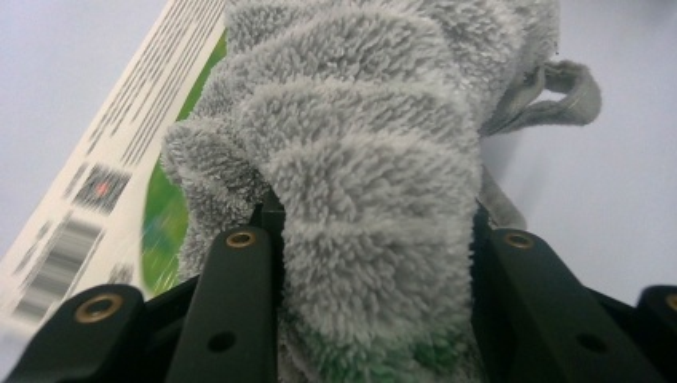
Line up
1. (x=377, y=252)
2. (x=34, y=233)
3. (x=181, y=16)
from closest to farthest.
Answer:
(x=377, y=252) < (x=34, y=233) < (x=181, y=16)

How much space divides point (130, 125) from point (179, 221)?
4.8 centimetres

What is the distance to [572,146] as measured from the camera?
144mm

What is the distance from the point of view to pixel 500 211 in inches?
4.41

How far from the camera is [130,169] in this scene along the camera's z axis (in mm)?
135

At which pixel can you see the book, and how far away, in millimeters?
[88,184], 133 millimeters

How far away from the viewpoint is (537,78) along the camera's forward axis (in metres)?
0.094

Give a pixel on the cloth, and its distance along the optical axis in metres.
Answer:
[360,144], 0.071 metres

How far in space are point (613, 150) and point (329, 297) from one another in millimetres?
145

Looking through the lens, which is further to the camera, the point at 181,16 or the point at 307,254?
the point at 181,16

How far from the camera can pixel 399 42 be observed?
0.072 metres

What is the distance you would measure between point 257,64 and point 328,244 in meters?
0.046

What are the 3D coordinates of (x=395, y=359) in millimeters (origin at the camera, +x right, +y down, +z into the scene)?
(11, 33, 66)

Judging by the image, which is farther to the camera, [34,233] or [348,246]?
[34,233]

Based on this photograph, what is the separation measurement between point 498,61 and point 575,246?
3.58 inches

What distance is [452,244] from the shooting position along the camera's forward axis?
0.068 m

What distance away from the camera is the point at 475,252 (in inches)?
3.09

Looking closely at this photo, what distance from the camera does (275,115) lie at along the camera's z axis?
78 mm

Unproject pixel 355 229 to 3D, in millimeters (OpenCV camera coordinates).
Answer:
(4, 8, 69)
